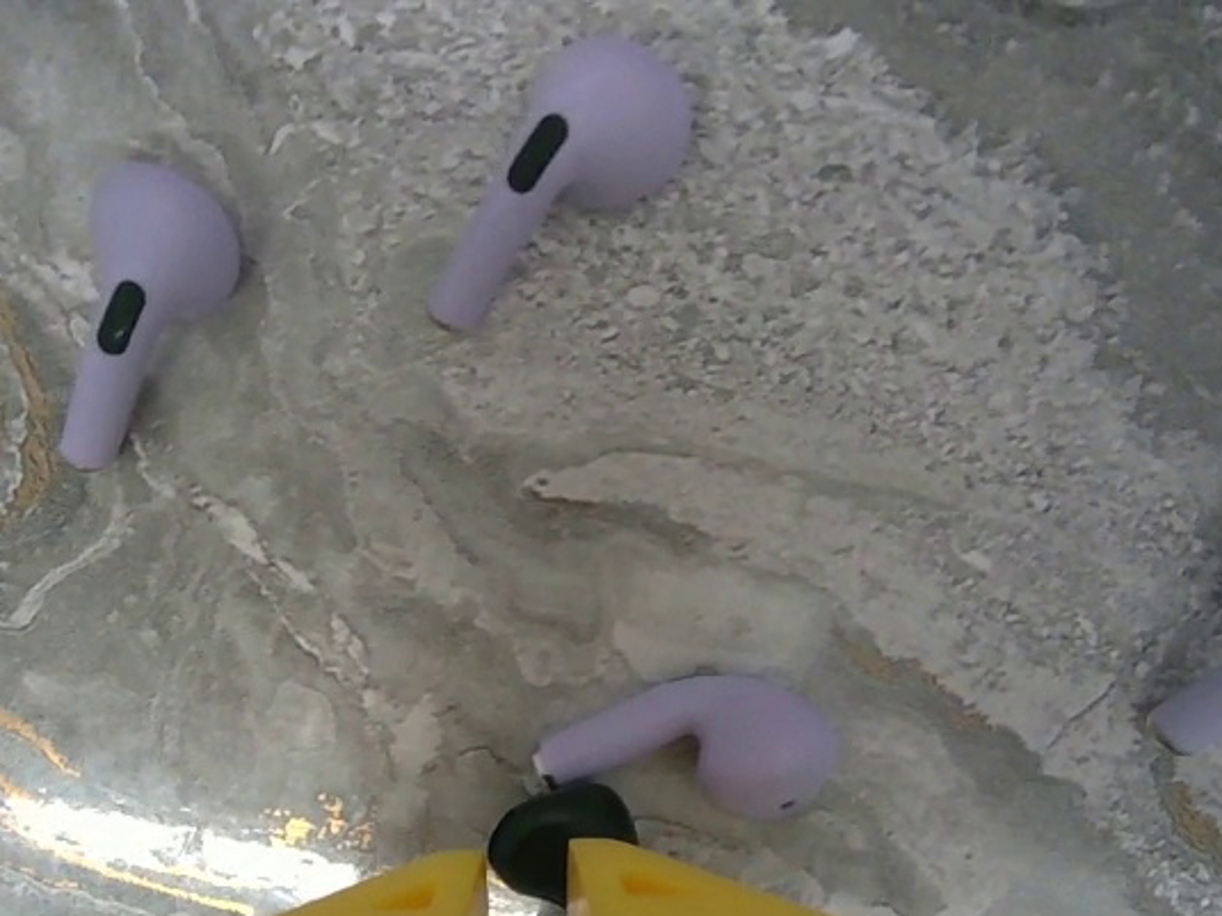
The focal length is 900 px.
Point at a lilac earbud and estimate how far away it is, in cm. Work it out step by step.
Pixel: (720, 745)
Endpoints: (585, 719), (836, 759)
Span in the image = √((836 − 585)² + (759 − 719)²) = 254 px
Actual span ≈ 2.8 cm
Distance = focal length × actual span ÷ span in the image = 900 × 2.8 ÷ 254 = 9.9 cm
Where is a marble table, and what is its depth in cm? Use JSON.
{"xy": [880, 343], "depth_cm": 9.8}
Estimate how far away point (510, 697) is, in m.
0.105
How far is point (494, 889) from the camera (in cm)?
10.9
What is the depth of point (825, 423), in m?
0.099
